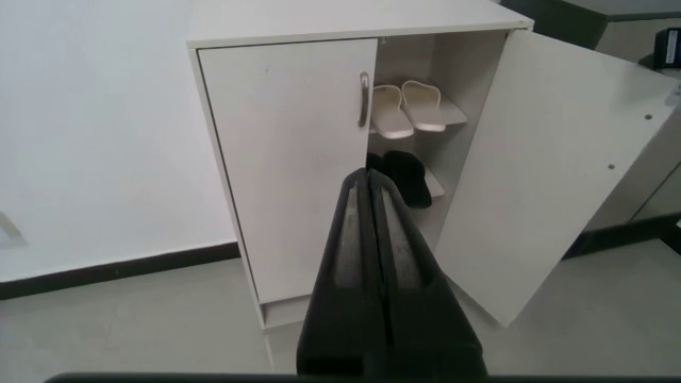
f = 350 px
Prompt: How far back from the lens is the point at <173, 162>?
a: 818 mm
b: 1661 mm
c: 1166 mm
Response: a

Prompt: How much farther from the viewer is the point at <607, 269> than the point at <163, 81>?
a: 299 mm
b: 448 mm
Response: b

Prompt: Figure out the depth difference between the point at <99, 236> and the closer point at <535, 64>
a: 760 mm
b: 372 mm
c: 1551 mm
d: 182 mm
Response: b

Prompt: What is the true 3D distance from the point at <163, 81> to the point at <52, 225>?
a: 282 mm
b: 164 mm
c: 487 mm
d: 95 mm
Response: c

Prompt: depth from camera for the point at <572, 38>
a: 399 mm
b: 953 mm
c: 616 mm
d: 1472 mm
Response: c

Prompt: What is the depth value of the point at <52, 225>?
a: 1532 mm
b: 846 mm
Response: b

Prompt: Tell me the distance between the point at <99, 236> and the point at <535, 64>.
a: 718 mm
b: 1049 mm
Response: b

